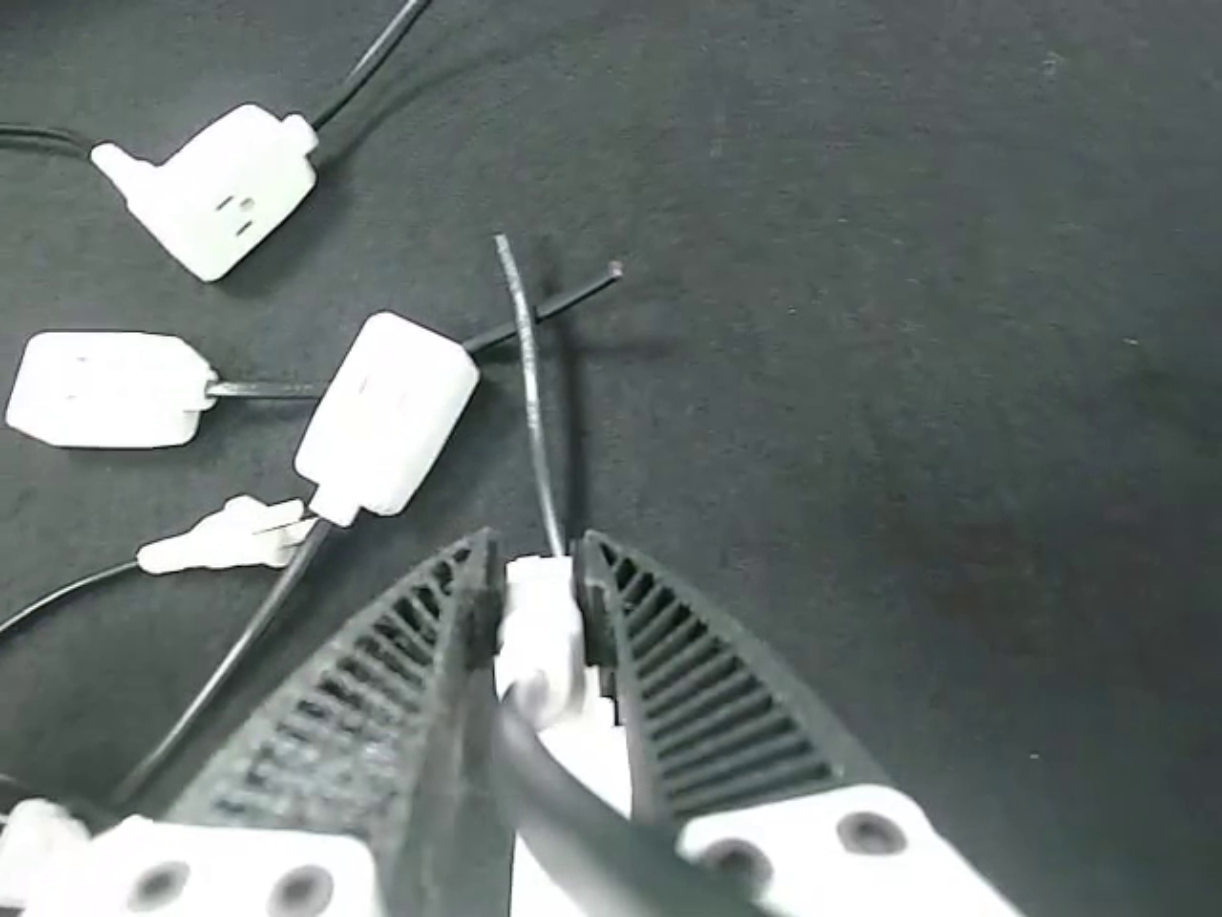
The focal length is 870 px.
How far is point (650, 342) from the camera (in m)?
0.245
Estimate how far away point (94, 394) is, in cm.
24.5
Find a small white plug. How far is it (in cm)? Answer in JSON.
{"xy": [252, 533], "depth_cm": 22.5}
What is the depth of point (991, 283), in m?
0.234
